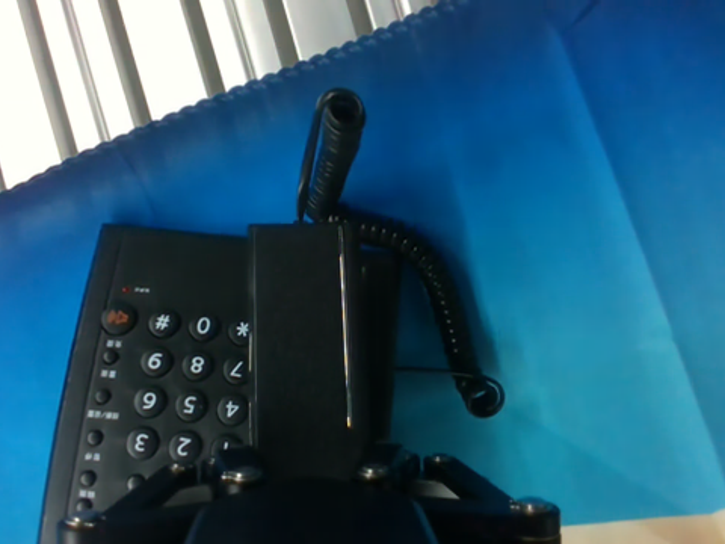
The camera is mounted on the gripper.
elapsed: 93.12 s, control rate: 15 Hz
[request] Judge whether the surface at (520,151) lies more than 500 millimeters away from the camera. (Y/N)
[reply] N
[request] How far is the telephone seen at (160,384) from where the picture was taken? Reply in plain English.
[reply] 294 millimeters from the camera.
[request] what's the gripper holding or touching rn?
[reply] It's at the near end of the black phone handset, but I can't tell if it has a firm grip.
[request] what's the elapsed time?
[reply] 93.12 s
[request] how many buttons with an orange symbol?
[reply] Just one
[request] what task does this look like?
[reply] Looks like picking up or putting down a phone handset.
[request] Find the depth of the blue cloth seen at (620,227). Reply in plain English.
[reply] It's 337 millimeters away.
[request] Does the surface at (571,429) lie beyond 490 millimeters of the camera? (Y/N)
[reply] N
